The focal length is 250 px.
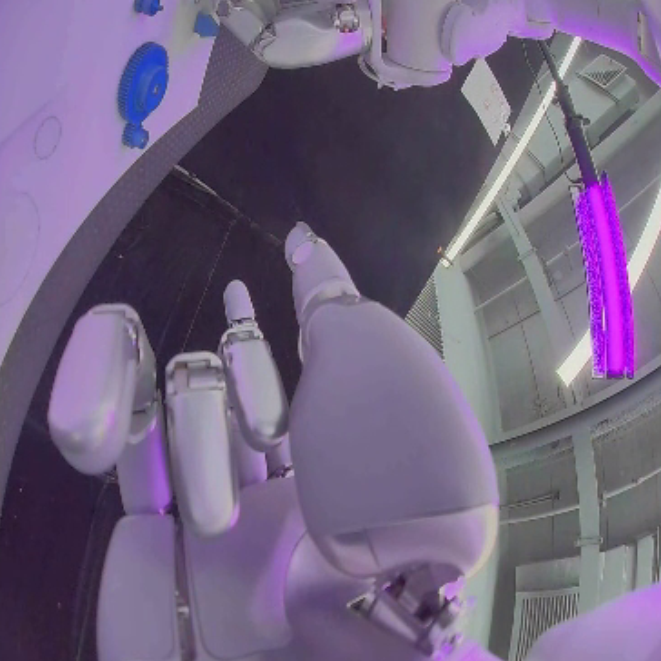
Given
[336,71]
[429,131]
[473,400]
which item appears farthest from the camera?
[473,400]

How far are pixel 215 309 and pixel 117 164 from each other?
678 millimetres

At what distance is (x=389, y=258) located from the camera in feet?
3.770

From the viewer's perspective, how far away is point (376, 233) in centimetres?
108.3

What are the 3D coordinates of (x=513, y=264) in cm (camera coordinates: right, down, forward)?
(231.9, -65.9, 259.2)

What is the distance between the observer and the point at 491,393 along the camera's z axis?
2391mm

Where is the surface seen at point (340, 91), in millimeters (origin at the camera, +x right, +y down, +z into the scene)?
(53, -736, 775)

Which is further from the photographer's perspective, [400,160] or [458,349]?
[458,349]

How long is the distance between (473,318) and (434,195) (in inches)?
85.00

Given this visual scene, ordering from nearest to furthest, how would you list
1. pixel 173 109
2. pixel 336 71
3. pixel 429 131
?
pixel 173 109 → pixel 336 71 → pixel 429 131

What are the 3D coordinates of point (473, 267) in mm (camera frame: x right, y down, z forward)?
(2061, -712, 3173)

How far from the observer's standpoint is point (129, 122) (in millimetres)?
132

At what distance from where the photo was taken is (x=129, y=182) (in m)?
0.196

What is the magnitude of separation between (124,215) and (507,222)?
322.9 centimetres

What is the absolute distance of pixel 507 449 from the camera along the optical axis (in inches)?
64.57

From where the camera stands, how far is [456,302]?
254.1 centimetres

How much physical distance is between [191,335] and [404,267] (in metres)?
0.978

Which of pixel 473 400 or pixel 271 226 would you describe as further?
pixel 473 400

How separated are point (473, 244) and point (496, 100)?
2559 mm

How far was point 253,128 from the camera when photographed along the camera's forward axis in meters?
0.809

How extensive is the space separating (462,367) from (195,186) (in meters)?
2.302

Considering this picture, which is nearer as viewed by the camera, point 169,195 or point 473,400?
point 169,195

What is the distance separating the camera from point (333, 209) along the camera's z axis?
1.013 metres
